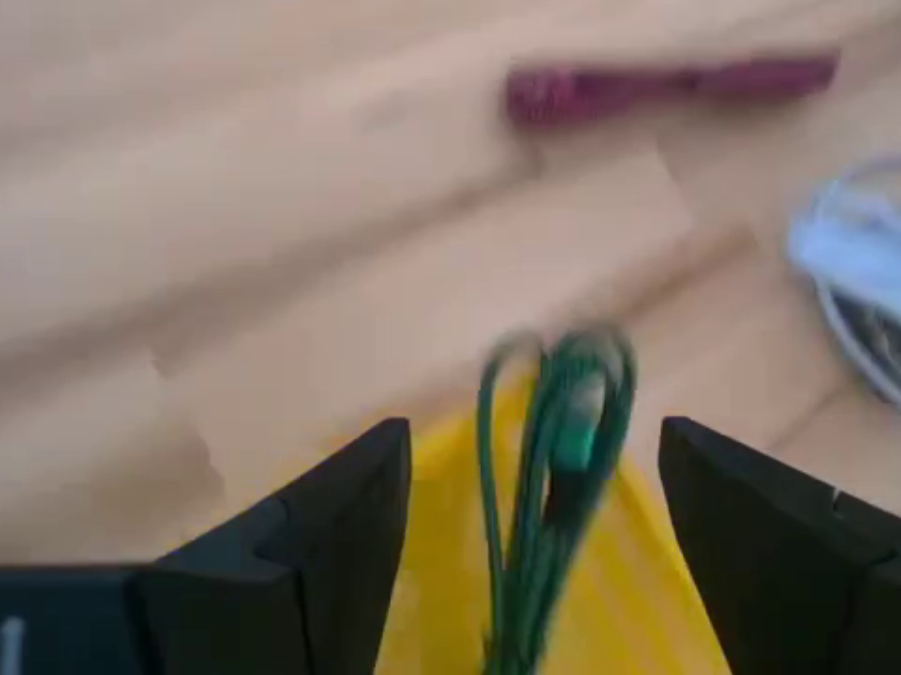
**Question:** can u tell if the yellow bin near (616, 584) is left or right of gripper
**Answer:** Right

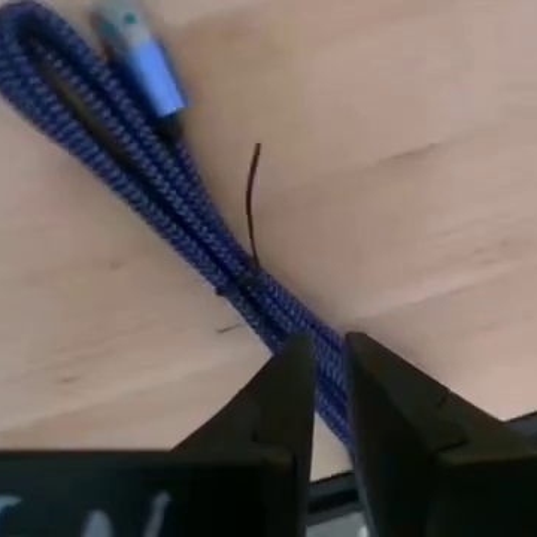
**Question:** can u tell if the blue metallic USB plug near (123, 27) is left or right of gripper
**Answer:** Left

